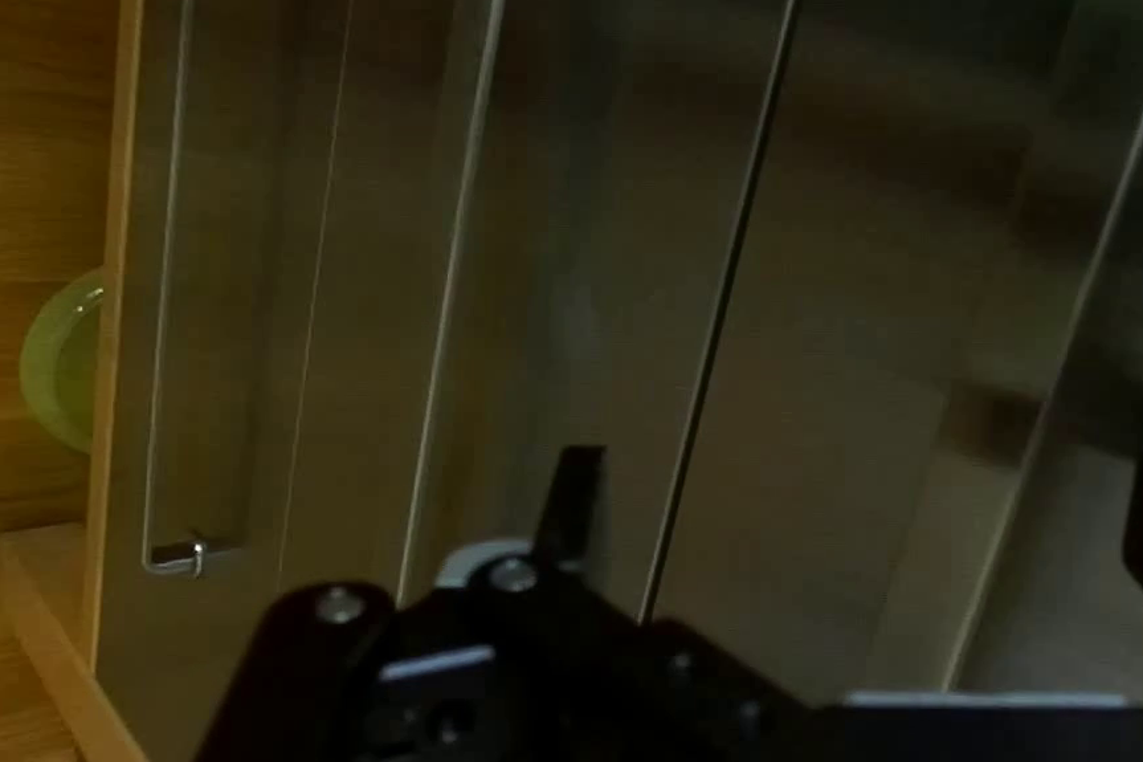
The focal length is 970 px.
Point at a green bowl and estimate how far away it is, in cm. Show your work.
Location: (62, 362)
Endpoints: (53, 437), (64, 287)
Span in the image = sqrt((64 - 53)**2 + (437 - 287)**2) = 150 px
Actual span ~ 12.5 cm
Depth = focal length * actual span / span in the image = 970 * 12.5 / 150 = 80.8 cm
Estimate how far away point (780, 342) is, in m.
0.255
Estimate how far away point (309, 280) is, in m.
0.431
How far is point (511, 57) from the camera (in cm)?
30.8
